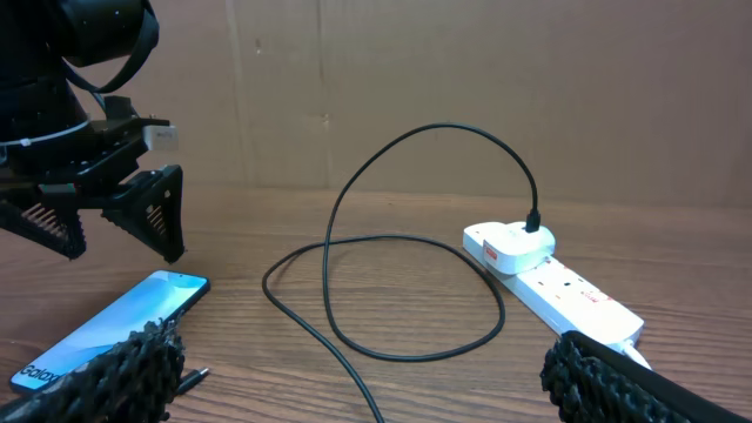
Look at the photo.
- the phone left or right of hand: Left
